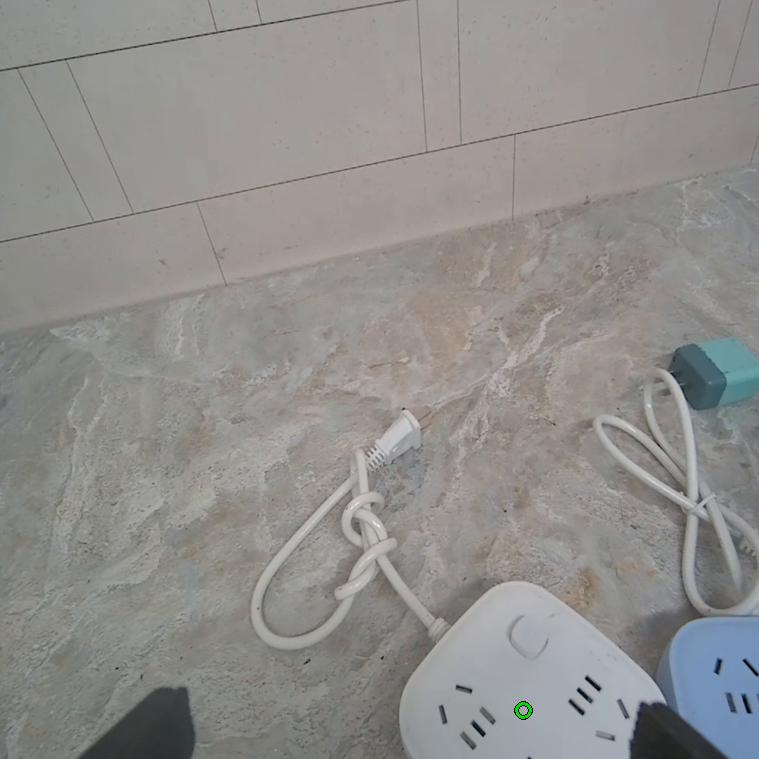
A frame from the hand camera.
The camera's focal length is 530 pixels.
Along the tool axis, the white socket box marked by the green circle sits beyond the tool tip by 8.7 centimeters.
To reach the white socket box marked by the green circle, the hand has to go right.
